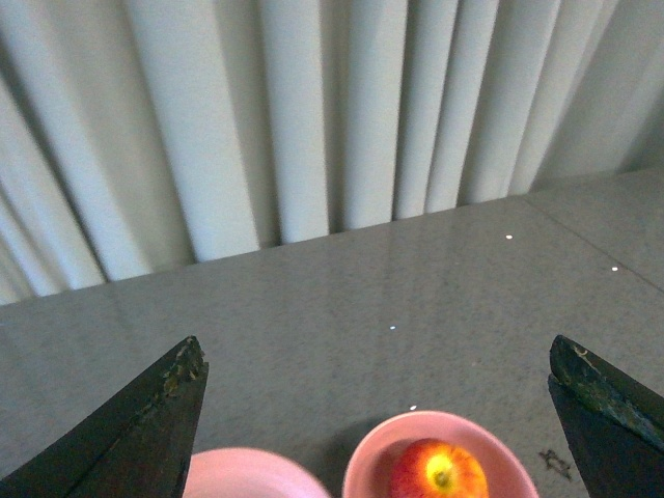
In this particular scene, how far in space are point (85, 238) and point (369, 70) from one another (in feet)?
1.33

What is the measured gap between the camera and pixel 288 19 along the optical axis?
0.44 meters

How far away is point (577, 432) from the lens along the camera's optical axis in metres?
0.09

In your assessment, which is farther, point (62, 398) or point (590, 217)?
point (590, 217)

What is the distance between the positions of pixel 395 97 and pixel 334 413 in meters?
0.38

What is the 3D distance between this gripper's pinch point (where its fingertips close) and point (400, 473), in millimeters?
234

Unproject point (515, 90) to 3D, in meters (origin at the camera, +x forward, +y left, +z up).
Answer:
(0.598, -0.267, 0.239)

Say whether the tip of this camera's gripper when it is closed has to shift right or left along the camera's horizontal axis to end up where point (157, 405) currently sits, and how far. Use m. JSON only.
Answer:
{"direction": "left", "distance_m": 0.041}

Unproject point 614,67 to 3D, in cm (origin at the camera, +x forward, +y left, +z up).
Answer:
(68.7, -47.4, 31.3)

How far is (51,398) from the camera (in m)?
0.41

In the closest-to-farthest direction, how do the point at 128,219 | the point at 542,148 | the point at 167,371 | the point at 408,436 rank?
1. the point at 167,371
2. the point at 408,436
3. the point at 128,219
4. the point at 542,148

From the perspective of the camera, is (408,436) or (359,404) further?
(359,404)

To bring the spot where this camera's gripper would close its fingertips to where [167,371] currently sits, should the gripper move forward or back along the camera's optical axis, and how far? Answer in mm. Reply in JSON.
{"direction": "back", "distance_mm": 20}

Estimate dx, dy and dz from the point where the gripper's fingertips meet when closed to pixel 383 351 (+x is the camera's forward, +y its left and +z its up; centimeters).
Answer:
(36.2, -4.9, -8.6)

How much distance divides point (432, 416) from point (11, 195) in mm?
480

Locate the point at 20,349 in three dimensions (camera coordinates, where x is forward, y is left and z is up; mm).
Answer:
(462, 351, -106)

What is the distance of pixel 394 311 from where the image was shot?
1.693 feet

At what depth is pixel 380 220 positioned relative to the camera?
664mm

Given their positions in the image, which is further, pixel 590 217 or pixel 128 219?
pixel 590 217

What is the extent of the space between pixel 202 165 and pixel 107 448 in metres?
0.47

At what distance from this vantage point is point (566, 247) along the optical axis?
0.63m

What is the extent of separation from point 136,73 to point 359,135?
27.0 cm

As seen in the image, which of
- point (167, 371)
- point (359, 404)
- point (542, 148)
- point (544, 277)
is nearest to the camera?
point (167, 371)

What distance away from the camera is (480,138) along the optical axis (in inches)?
26.75

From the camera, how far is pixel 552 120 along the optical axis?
26.39 inches

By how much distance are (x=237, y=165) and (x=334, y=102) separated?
14.9 cm

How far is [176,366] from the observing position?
0.08m
